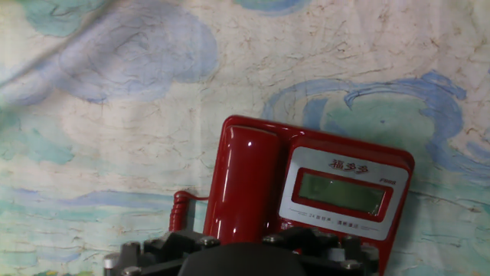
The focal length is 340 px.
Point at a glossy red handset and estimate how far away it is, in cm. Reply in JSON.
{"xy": [243, 177], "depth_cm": 29.9}
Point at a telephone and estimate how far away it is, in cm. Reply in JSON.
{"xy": [300, 176], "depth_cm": 28.3}
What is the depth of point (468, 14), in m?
0.321
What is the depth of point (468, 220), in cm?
33.0
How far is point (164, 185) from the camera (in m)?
0.351
